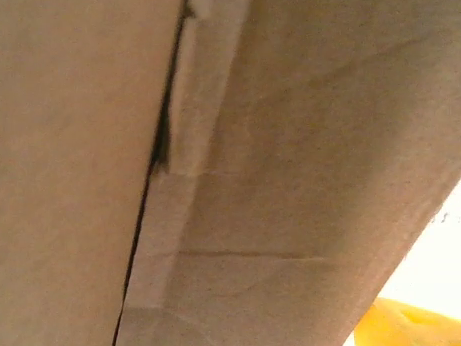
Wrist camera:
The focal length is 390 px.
**Find the depth of the cardboard seen at (344, 84). A rough figure will do. Tell me briefly.**
Depth: 59 mm.

**In the wrist view, how should the gripper be shifted to sit in line with the cardboard seen at (344, 84)? A rough figure will do. Answer in a sentence.**
Shift 20 mm right and 58 mm up.

